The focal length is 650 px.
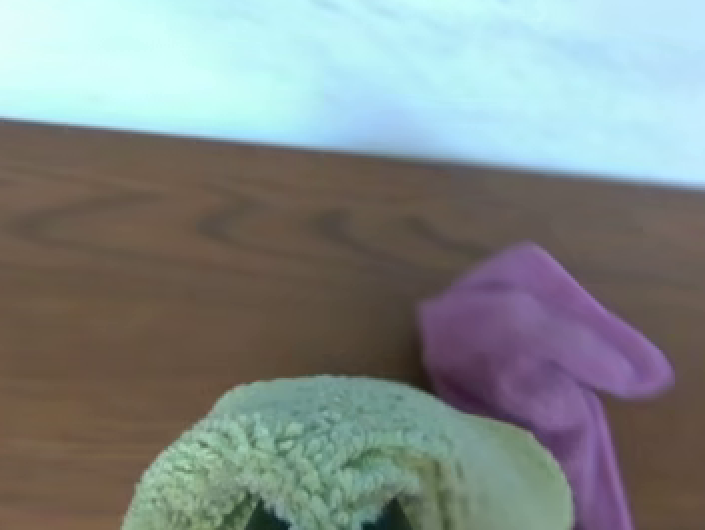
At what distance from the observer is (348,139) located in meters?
0.558

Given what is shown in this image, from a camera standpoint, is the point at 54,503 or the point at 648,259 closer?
the point at 54,503

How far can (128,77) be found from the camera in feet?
1.620

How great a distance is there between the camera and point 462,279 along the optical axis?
0.480m

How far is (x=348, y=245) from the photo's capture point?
504mm

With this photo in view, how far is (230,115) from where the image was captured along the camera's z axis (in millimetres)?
528

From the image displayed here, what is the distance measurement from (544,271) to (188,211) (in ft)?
0.891

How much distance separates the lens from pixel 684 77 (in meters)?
0.527

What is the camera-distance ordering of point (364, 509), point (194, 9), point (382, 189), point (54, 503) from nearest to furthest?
1. point (364, 509)
2. point (54, 503)
3. point (194, 9)
4. point (382, 189)

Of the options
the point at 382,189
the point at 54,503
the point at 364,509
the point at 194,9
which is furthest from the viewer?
the point at 382,189

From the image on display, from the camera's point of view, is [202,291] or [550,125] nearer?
[202,291]

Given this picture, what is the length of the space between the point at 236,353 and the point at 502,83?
296 mm

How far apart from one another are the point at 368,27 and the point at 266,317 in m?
0.223

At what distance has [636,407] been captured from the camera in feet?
1.569

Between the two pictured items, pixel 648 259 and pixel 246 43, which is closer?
pixel 246 43

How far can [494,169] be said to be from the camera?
0.581m

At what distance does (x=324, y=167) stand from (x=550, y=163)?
0.688 ft

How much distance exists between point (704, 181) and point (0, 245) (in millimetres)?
613

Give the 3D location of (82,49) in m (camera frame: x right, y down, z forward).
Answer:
(-0.202, -0.162, 0.472)

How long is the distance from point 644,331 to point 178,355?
1.164 feet

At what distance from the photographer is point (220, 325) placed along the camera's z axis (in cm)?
44.5

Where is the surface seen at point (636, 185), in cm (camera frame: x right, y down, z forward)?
(26.0, -7.4, 60.8)

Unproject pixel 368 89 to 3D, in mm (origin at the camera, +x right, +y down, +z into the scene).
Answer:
(12, -140, 518)
